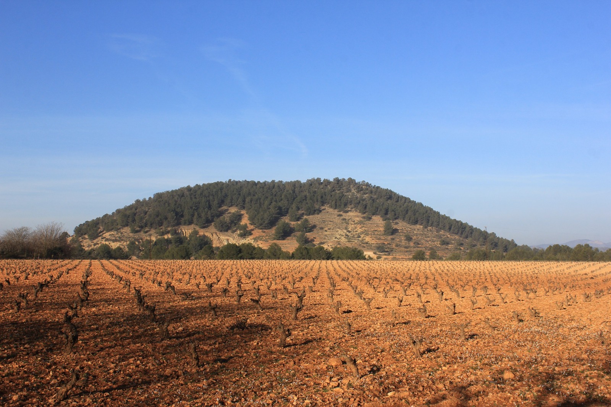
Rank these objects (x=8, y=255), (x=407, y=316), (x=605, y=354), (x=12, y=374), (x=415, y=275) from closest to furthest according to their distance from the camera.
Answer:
1. (x=12, y=374)
2. (x=605, y=354)
3. (x=407, y=316)
4. (x=415, y=275)
5. (x=8, y=255)

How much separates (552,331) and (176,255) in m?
71.1

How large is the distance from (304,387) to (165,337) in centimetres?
520

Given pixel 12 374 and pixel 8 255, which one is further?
pixel 8 255

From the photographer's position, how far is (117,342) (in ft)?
35.3

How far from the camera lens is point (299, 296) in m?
18.7

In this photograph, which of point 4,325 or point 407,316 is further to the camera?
point 407,316

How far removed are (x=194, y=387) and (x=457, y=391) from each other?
5100mm

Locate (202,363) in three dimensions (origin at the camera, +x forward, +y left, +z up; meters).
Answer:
(9.28, 2.41, -3.73)

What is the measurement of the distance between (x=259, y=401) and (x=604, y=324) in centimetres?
1312

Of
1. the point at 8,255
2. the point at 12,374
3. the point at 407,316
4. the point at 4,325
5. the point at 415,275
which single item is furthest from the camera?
the point at 8,255

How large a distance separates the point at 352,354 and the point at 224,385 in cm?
360

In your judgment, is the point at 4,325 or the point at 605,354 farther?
the point at 4,325

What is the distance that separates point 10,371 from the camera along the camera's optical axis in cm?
830

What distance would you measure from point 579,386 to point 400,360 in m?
3.62

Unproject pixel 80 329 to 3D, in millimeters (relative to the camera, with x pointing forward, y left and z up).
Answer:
(12008, 6782, -3809)

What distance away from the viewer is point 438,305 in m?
18.9

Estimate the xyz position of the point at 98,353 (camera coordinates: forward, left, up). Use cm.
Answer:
(975, 507, -367)

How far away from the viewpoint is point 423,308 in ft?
50.5

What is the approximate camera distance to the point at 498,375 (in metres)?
8.55

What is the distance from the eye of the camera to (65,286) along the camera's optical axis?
2331cm

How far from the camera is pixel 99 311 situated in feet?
49.4

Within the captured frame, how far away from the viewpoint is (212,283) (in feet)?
78.8
